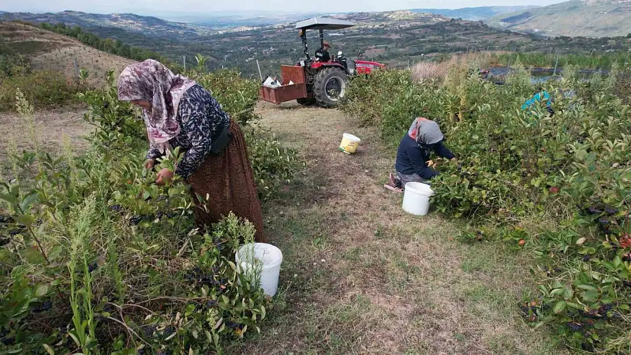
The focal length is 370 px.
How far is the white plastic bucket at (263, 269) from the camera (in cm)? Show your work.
Edges: (266, 243), (266, 295)
Physical size ≈ 32.0 cm
Size in the image = 295 − 243 = 52 px
Depth = focal length × physical size / size in the image = 370 × 32.0 / 52 = 227.7 cm
